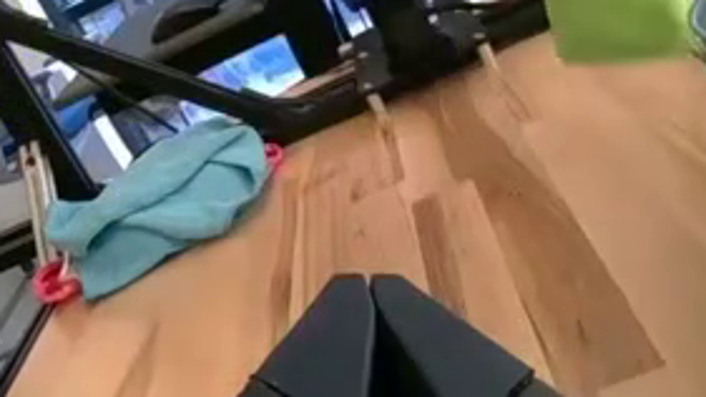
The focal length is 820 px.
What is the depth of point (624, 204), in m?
0.439
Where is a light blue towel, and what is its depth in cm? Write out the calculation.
Position in the image: (187, 189)
Opposite edges: (68, 252), (261, 151)
Apparent size = sqrt((261 - 68)**2 + (252 - 151)**2) = 218 px
Real size ~ 18.3 cm
Distance from the camera = focal length * real size / apparent size = 820 * 18.3 / 218 = 68.8 cm
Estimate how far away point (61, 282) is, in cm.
68.3
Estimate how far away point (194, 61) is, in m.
1.237
